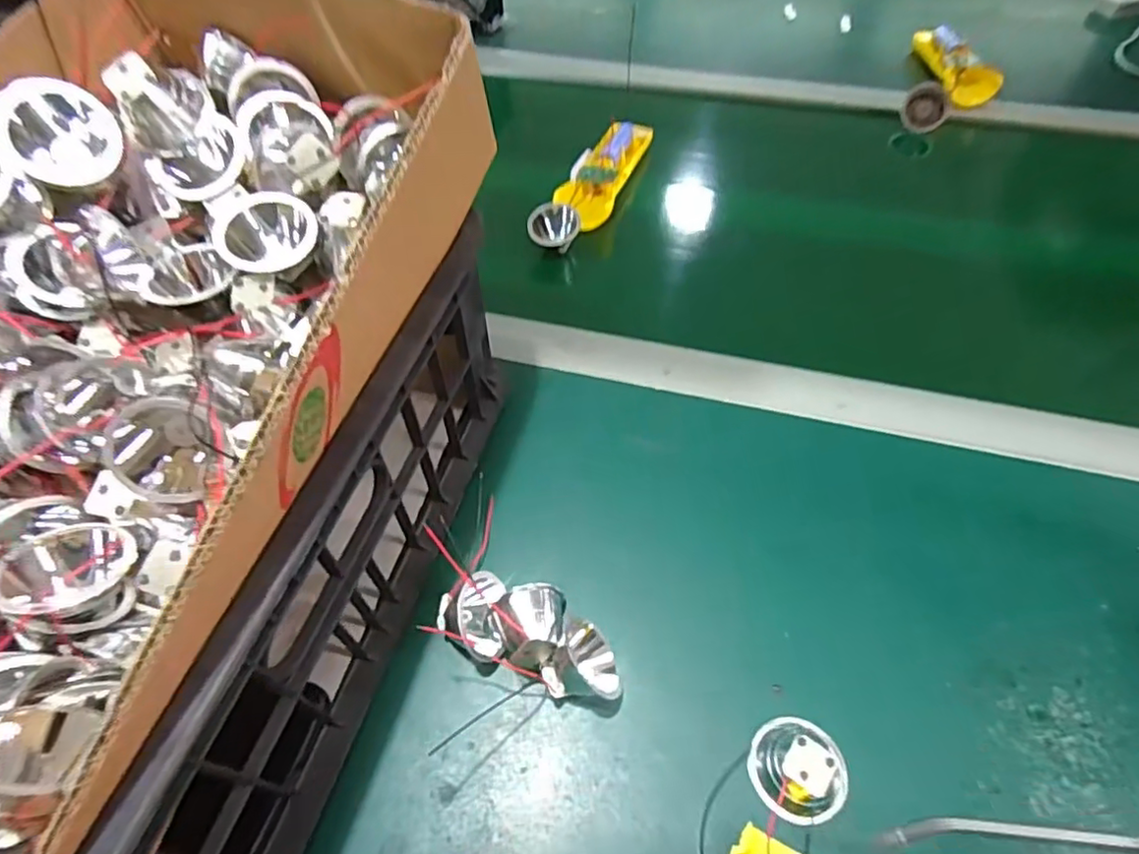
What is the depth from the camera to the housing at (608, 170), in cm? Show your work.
Edge pixels: (652, 128), (579, 227)
True span parallel to the image plane: about 11.5 cm
Span in the image = sqrt((652 - 579)^2 + (227 - 128)^2) = 123 px
Focal length: about 620 px
Distance from the camera = focal length * true span / span in the image = 620 * 11.5 / 123 = 58.0 cm
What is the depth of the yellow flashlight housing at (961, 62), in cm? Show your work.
Edge pixels: (913, 33), (989, 100)
True span parallel to the image plane: about 11.2 cm
Span in the image = sqrt((989 - 913)^2 + (100 - 33)^2) = 101 px
Distance from the camera = focal length * true span / span in the image = 620 * 11.2 / 101 = 68.8 cm
